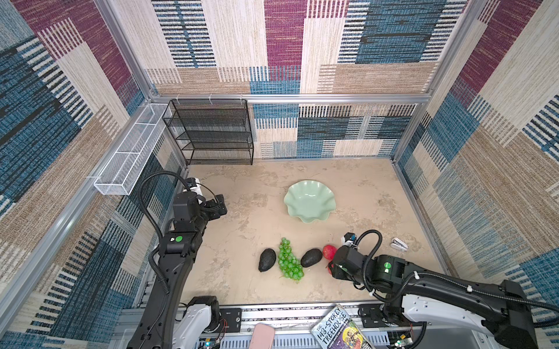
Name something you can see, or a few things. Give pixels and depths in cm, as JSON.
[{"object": "treehouse book", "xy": [337, 330], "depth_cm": 70.9}, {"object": "pink phone", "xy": [263, 336], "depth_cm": 70.1}, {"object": "black wire shelf rack", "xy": [207, 131], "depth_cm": 112.5}]
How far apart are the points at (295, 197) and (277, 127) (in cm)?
36.6
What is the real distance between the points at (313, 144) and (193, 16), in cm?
75.4
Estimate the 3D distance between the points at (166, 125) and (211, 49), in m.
0.344
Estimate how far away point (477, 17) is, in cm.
73.6
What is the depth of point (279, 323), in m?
0.750
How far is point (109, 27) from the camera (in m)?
0.734
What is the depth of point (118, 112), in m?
0.784
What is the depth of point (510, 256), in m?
0.647
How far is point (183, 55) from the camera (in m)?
0.833
